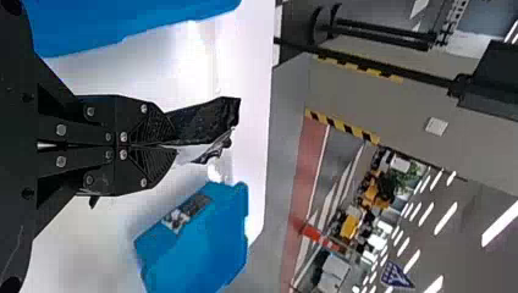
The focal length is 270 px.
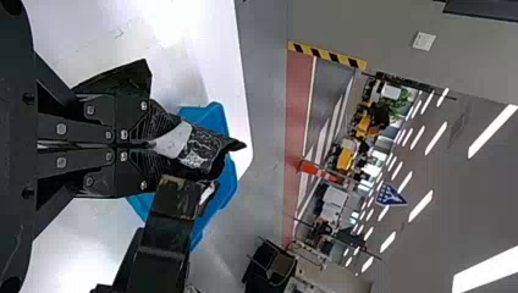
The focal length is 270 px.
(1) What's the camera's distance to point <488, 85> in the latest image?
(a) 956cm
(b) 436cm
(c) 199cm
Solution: (c) 199cm
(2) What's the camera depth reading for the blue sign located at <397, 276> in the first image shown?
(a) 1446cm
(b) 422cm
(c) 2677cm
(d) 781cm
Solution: (b) 422cm
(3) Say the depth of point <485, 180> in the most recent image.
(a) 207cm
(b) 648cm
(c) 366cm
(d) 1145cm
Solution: (c) 366cm
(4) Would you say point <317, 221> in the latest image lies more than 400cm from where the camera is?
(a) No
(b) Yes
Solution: (b) Yes
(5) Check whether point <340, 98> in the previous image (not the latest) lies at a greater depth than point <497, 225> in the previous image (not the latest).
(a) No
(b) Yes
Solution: (a) No
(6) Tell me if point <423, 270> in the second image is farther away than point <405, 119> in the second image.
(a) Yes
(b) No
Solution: (b) No
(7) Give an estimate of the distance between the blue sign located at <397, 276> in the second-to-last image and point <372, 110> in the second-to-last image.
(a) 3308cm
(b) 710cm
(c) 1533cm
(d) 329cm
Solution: (d) 329cm
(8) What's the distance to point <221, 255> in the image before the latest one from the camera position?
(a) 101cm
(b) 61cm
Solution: (b) 61cm
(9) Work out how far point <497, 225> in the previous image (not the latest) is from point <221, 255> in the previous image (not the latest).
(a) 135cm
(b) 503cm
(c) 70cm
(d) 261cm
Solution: (b) 503cm
